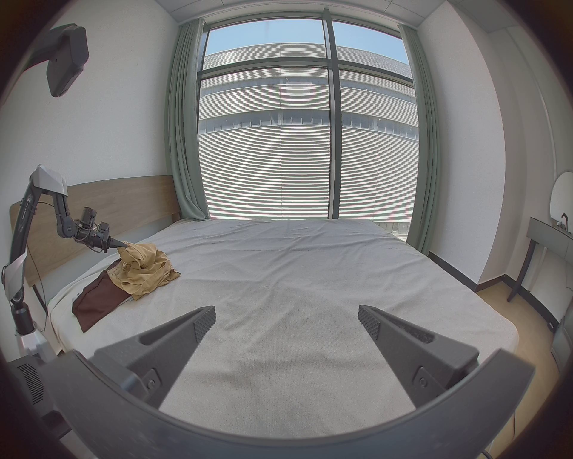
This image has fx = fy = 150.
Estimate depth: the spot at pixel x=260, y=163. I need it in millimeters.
1439 millimeters
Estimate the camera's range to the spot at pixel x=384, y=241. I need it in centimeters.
91.9 centimeters
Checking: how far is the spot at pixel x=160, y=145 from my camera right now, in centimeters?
115.9 centimeters
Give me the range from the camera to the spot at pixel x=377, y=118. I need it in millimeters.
1193 millimeters
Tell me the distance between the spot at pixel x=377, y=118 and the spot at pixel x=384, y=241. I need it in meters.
1.249 meters
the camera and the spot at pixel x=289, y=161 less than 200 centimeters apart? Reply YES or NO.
YES
